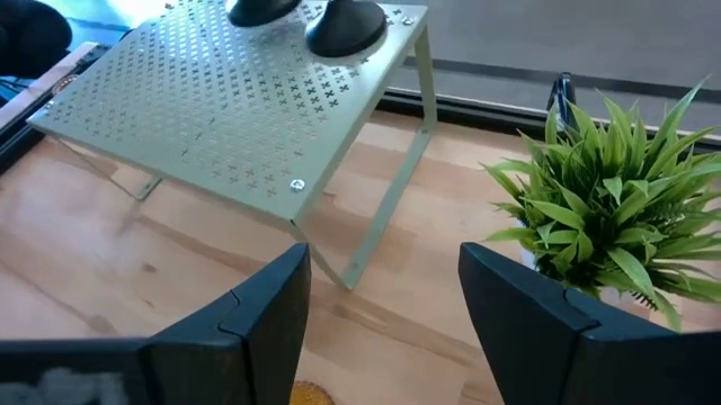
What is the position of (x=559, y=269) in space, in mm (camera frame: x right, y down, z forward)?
(111, 37, 199)

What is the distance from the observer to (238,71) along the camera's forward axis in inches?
12.05

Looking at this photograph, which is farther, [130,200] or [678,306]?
[130,200]

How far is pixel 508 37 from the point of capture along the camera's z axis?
1744 millimetres

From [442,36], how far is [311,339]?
6.183 feet

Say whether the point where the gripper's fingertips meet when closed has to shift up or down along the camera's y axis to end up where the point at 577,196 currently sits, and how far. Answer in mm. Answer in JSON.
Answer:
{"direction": "up", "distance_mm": 22}

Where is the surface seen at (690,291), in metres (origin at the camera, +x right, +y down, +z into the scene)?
(0.173, 0.046, 0.188)

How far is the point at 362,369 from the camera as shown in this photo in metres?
0.29

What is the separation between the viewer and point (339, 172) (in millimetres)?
401

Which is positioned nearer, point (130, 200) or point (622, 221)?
point (622, 221)

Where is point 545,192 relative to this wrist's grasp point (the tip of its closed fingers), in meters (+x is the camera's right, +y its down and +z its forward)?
(0.091, -0.024, 0.086)

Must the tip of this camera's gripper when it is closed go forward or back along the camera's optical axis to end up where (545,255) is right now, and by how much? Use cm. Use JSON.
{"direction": "forward", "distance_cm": 9.4}

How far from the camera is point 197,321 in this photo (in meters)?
0.06

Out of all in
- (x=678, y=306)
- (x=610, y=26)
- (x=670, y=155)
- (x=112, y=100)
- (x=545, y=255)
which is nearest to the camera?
(x=670, y=155)

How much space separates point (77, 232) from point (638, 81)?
183.3cm

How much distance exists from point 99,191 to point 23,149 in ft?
0.70

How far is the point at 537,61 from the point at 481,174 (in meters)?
1.55

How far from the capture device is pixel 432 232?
33.7 cm

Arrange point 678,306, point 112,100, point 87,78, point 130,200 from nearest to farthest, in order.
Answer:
point 678,306 < point 112,100 < point 87,78 < point 130,200

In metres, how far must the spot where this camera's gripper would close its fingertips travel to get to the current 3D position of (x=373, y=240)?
0.24

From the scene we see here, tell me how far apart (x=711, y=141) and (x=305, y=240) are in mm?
351

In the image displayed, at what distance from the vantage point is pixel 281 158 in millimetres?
238

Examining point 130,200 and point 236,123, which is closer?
point 236,123

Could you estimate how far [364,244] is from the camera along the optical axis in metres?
0.34

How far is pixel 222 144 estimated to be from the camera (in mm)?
259

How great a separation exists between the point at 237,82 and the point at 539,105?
147.4 cm

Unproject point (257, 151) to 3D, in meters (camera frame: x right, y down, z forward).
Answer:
(-0.066, -0.034, 0.248)
